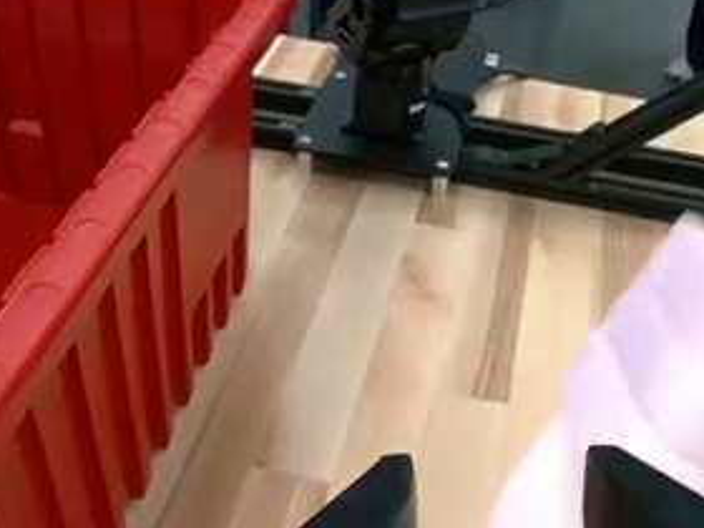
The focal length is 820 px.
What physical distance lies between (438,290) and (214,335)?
0.15m

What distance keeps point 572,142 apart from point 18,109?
15.34 inches

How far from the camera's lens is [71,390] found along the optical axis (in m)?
0.30

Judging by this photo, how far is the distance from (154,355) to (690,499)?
12.91 inches

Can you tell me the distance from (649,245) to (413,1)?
0.25 metres

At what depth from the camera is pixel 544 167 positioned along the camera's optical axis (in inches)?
25.00

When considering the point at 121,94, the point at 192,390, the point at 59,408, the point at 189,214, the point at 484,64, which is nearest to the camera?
the point at 59,408

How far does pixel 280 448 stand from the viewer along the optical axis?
1.472 feet

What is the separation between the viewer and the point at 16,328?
0.24 meters

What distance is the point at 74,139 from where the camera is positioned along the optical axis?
544 millimetres

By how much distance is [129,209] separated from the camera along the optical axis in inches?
11.05

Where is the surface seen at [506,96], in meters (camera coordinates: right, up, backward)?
(0.141, 0.150, -0.745)

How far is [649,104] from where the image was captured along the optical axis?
1.913 ft

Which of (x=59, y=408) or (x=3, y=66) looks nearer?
(x=59, y=408)

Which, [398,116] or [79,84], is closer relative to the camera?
[79,84]

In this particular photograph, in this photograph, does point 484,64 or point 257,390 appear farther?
point 484,64

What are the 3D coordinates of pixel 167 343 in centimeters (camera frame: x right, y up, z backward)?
(-8.7, -3.8, -39.5)

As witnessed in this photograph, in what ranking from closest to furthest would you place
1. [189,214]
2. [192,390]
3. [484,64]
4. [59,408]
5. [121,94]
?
[59,408] < [189,214] < [192,390] < [121,94] < [484,64]

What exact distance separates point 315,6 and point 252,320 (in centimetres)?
172.4

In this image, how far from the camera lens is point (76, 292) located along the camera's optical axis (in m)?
0.25

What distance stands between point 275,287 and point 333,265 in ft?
0.15

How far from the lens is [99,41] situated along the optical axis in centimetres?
49.6

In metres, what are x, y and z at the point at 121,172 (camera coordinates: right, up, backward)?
(-0.079, 0.031, -0.297)
